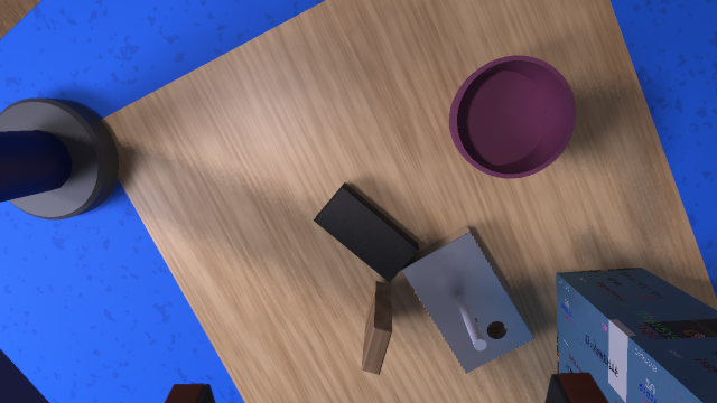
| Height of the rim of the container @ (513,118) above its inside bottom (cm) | 3.2 |
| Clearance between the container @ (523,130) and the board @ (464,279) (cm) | 4.3 |
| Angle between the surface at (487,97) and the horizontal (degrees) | 0 |
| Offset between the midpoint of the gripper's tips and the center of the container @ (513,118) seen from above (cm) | 11.1 |
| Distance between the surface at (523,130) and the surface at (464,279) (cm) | 11.4 |
